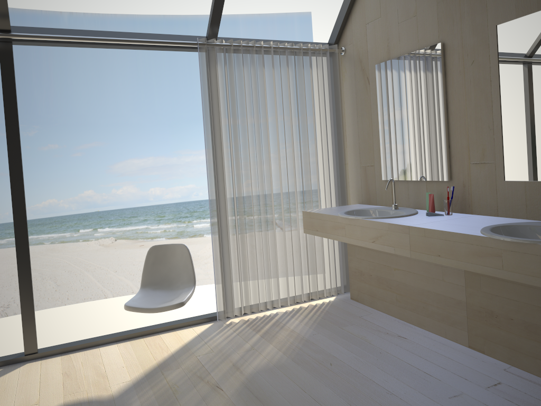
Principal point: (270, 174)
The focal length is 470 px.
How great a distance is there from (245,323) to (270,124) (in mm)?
1515

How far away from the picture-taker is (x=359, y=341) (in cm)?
297

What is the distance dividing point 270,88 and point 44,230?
1074cm

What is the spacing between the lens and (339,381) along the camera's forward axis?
2455 mm

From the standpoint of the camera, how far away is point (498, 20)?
257 centimetres

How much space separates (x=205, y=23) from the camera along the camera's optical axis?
1358cm

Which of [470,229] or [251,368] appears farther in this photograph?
[251,368]

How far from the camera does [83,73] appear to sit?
1271 cm

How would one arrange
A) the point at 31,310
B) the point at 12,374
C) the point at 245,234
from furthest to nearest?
1. the point at 245,234
2. the point at 31,310
3. the point at 12,374

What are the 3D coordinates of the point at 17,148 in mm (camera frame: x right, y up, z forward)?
(-1624, 167, 2998)

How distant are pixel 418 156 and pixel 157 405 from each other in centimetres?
219

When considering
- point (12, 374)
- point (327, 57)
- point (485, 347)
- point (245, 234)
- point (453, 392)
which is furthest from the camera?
point (327, 57)

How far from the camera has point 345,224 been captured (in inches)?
123

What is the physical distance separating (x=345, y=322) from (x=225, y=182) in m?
1.33

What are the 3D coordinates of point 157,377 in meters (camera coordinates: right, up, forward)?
(-0.64, -1.15, 2.66)

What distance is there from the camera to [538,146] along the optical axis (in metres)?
2.42

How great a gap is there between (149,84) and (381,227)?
11.6m

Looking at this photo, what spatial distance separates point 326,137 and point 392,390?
204cm

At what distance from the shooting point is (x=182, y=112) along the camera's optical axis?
1349 cm

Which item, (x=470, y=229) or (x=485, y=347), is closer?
(x=470, y=229)

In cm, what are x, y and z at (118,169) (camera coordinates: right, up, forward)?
(-425, 14, 1304)

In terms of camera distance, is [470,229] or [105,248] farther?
[105,248]

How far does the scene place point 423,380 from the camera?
2.41 meters
